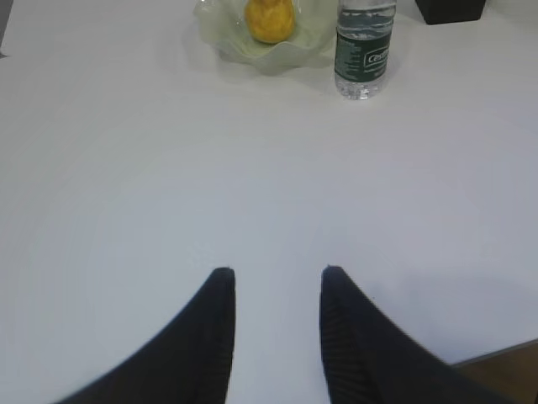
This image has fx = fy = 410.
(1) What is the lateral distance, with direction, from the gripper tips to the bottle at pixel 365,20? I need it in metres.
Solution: 0.092 m to the right
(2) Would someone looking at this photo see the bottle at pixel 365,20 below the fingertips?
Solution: no
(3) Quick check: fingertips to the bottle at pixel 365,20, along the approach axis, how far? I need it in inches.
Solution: 13.8 in
